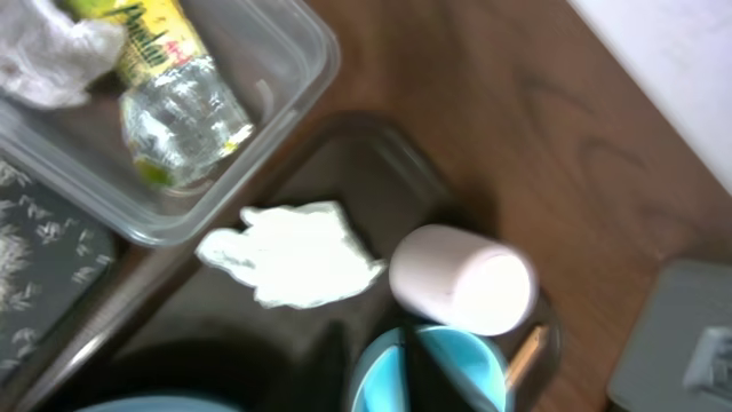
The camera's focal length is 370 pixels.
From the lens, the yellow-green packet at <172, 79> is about 24 cm away.
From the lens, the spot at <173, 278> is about 25 cm away.
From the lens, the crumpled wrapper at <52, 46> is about 20 cm away.
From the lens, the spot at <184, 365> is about 25 cm away.
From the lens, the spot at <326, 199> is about 28 cm away.
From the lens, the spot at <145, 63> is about 23 cm away.
